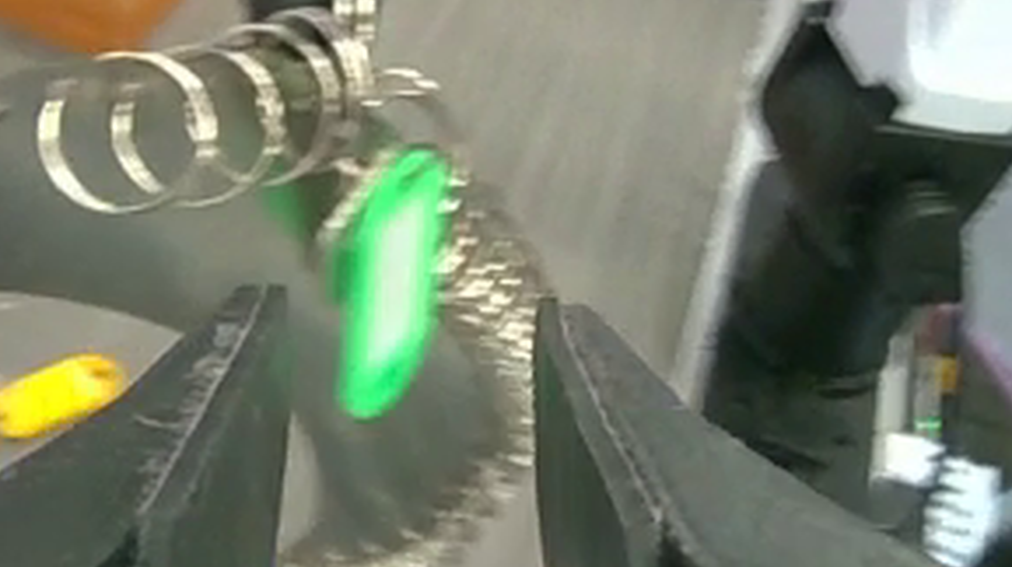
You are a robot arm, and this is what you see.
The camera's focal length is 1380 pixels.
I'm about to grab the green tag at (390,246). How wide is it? I'd say 0.6 in.
